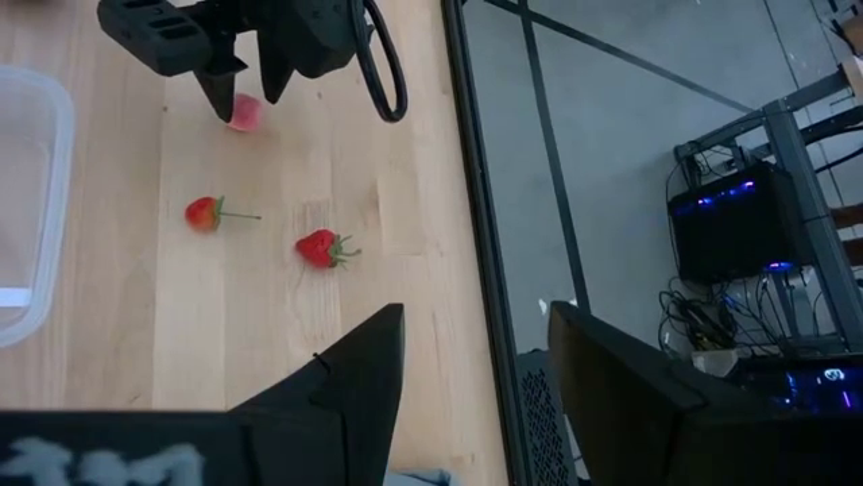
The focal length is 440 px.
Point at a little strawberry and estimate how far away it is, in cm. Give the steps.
Pixel: (318, 247)
Edges: (317, 231), (338, 264)
Span in the image = sqrt((338 - 317)^2 + (264 - 231)^2) = 39 px
True span ≈ 3.4 cm
Distance from the camera = focal length * true span / span in the image = 440 * 3.4 / 39 = 38.4 cm
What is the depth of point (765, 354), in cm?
196.7
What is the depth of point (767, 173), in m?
2.018
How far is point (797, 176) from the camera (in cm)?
200.6
